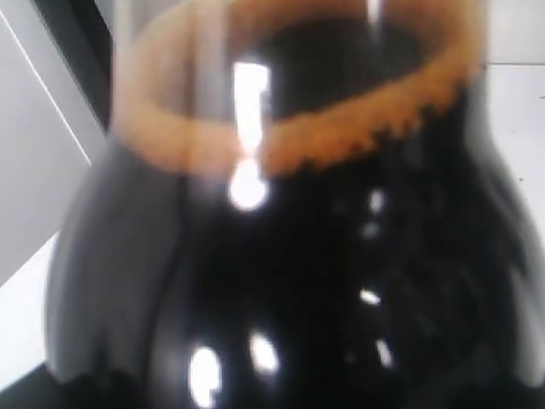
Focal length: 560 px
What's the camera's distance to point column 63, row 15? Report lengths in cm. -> 90.8 cm
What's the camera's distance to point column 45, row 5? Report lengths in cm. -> 88.4 cm
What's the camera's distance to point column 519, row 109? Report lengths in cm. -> 46.0 cm
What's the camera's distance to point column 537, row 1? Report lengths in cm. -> 59.1 cm
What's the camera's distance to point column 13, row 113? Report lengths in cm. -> 89.8 cm
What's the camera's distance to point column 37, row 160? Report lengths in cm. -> 94.9 cm
